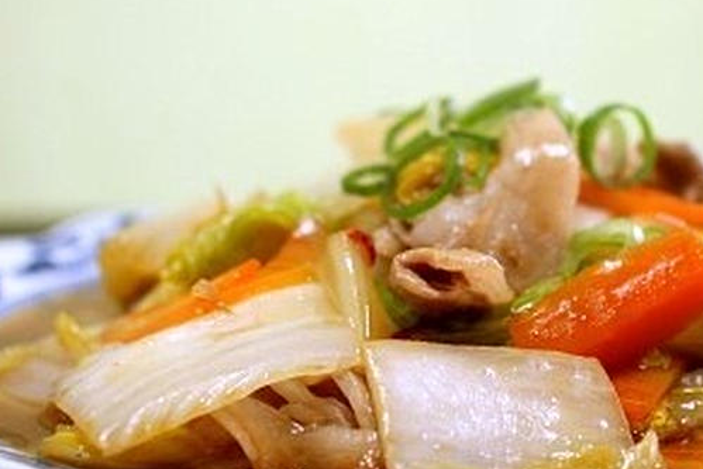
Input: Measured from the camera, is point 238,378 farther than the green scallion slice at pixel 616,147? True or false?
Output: False
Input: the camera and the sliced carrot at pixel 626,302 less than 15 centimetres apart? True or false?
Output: False
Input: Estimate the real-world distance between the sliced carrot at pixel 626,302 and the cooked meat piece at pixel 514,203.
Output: Around 3.7 centimetres
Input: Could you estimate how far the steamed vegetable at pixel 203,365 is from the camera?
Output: Around 36.0 centimetres
